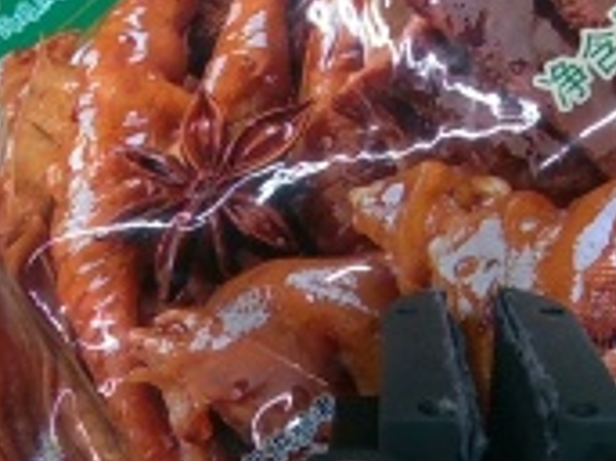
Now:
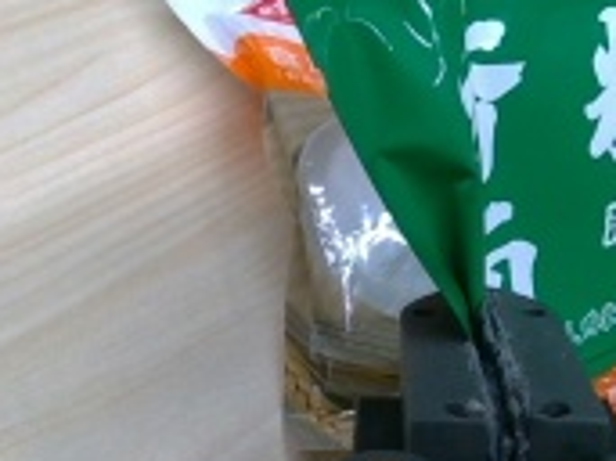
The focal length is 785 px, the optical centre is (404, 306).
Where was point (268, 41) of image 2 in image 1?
out of view
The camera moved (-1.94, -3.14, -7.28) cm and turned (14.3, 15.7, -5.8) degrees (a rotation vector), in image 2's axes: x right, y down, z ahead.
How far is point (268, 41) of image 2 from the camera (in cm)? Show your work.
Match in image 1: out of view, so can't triangulate
Depth by eye ≈ 25.9 cm
